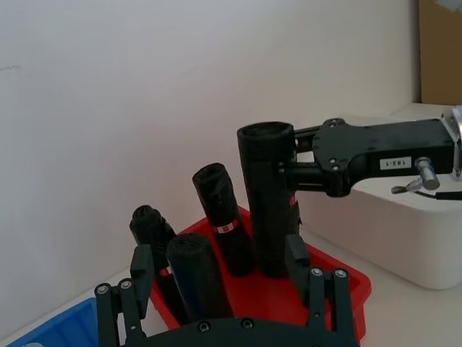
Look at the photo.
Operator: Any idea how wide the black roll @ <212, 181> is in inches? Digits only.
Robot: 1.5
Operator: Checking: how far is the white box @ <415, 235> from my camera right now in inches? Digits only.
Robot: 12.9
Operator: What's the physical length of the black roll @ <212, 181> in inches? Digits only.
Robot: 6.2
